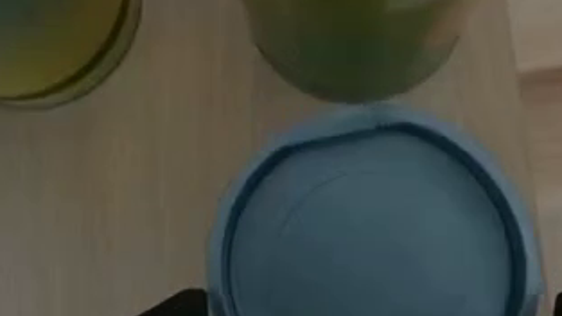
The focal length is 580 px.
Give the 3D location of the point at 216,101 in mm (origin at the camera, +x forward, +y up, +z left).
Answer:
(180, 16, 19)

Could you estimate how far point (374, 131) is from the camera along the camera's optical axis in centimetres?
11.7

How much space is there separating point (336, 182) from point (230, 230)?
0.077ft

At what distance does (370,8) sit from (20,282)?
131mm

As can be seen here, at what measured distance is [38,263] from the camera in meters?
0.18

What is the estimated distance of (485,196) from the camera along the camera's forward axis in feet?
0.37

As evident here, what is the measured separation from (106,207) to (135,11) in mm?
59

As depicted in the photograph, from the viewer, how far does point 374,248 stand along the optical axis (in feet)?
0.37

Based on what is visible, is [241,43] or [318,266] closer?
[318,266]

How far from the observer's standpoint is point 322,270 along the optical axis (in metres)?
0.11

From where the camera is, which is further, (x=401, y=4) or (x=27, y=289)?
(x=27, y=289)

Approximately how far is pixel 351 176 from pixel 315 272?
0.066 feet

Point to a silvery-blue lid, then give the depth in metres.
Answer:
[374,273], 0.112 metres

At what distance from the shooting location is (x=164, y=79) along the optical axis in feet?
0.60

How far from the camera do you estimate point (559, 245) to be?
0.20m

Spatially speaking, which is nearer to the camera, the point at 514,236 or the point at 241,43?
the point at 514,236

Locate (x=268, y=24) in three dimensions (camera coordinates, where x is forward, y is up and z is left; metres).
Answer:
(0.142, 0.031, 0.003)

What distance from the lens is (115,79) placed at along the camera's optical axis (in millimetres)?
185
